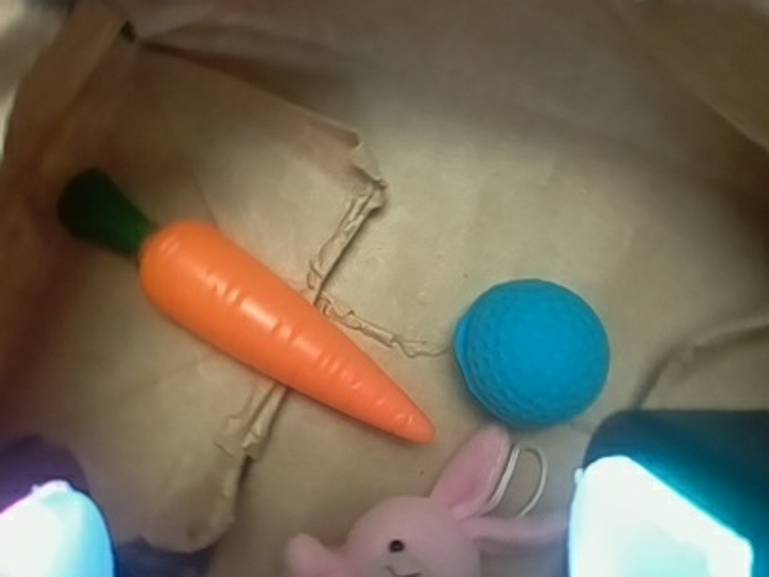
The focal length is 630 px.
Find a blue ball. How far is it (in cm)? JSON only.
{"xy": [533, 353], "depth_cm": 16.3}
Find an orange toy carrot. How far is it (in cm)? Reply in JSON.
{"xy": [275, 320], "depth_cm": 17.2}
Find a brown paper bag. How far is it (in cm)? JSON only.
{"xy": [640, 39], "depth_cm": 14.9}
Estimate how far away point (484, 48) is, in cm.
18.2
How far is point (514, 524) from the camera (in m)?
0.17
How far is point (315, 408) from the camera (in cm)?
19.2
